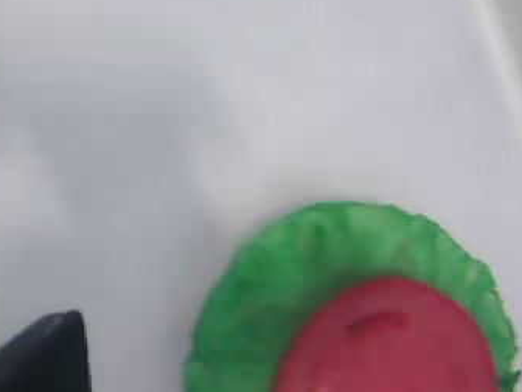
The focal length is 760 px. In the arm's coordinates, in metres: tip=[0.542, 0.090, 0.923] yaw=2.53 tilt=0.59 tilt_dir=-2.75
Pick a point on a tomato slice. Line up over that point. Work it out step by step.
Tomato slice: at (387, 386)
Spot straight below the gripper: (161, 297)
Error right in the picture ~ 0.054 m
Error up in the picture ~ -0.023 m
Picture right, in the arm's axes = (cos(yaw), sin(yaw)) = (cos(2.53), sin(2.53)) = (-0.819, 0.574)
Picture up, in the arm's axes = (-sin(yaw), cos(yaw)) = (-0.574, -0.819)
Move = error right * picture right + error up * picture up = 0.054 * (-0.819, 0.574) + (-0.023) * (-0.574, -0.819) = (-0.031, 0.050) m
Goal = tip + move = (0.542, 0.090) + (-0.031, 0.050) = (0.511, 0.140) m
Length of the move = sqrt((-0.031)**2 + 0.050**2) = 0.059 m
Already lined up (within 0.02 m)? 0.059 >= 0.02, so no
